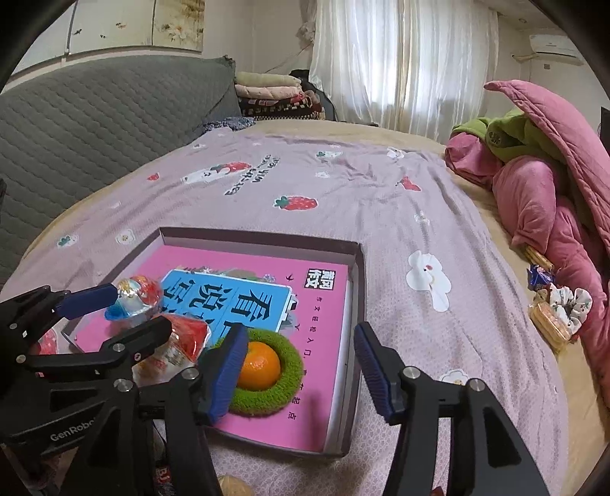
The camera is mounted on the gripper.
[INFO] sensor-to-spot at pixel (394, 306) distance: 23.3 centimeters.
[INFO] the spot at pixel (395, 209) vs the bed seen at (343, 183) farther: The bed seen at (343, 183).
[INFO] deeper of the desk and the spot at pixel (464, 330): No desk in view.
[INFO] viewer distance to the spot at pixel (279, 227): 35.8 centimeters.
